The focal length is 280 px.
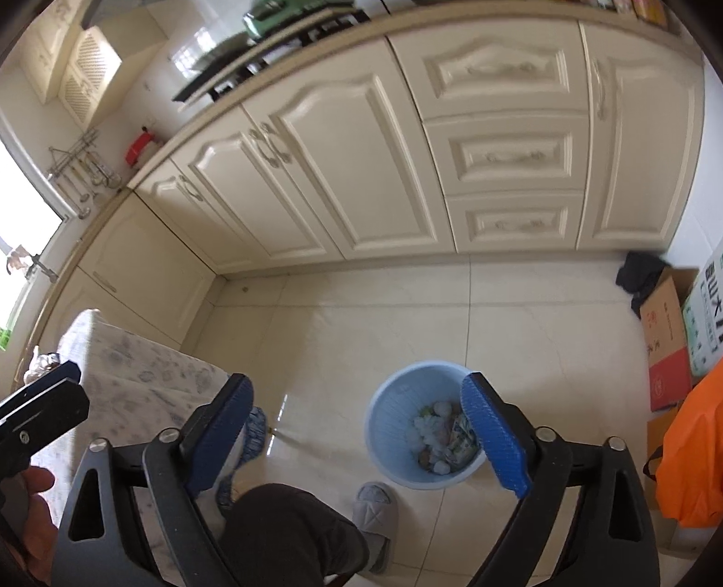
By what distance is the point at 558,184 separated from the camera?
0.572 m

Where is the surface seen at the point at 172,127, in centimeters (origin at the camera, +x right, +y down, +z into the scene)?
(-114.2, -102.2, 123.0)

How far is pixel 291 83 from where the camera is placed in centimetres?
51.8

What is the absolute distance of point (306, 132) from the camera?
64.0 centimetres

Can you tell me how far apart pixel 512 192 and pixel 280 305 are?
972 millimetres

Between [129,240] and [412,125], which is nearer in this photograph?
[412,125]

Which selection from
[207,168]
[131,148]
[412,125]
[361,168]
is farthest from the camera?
[131,148]

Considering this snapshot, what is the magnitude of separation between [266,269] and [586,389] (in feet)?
4.424

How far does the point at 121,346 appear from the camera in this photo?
28.3 centimetres

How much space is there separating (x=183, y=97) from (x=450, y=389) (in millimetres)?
1215

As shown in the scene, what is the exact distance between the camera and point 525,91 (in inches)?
16.27

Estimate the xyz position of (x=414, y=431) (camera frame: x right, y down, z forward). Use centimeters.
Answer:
(13.4, 34.6, 64.6)

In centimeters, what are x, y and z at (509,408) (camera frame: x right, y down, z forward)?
(5.0, 3.9, 8.1)

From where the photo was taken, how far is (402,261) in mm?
1037

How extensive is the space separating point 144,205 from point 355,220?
1.012 m

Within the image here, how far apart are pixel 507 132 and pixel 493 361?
23.81 inches

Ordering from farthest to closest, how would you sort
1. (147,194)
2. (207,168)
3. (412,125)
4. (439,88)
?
(147,194) > (207,168) > (412,125) > (439,88)

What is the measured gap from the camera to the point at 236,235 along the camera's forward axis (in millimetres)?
1092

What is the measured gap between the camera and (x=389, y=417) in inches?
22.58

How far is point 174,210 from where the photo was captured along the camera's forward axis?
1014 millimetres

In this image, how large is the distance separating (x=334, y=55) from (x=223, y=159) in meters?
0.489

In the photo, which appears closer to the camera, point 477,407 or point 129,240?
point 477,407

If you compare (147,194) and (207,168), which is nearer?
(207,168)
